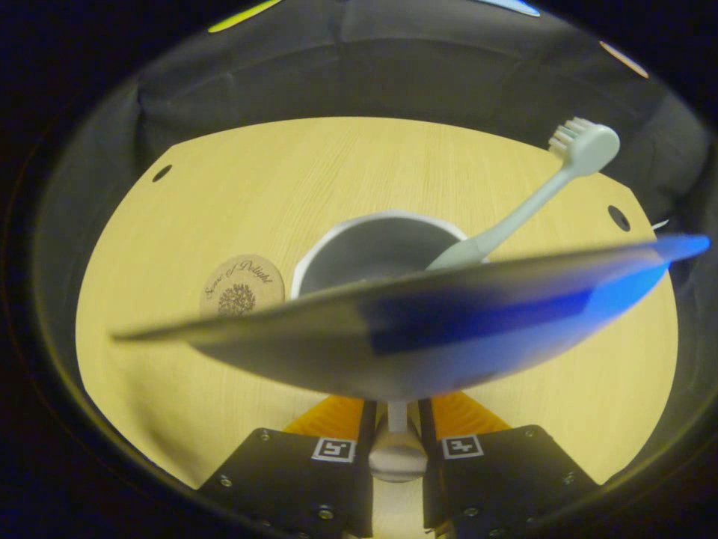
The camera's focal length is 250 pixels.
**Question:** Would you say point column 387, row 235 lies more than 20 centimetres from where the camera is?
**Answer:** no

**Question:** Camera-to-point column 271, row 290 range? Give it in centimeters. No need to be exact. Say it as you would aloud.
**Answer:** twenty centimetres

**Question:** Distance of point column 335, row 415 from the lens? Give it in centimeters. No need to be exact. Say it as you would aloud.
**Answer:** ten centimetres

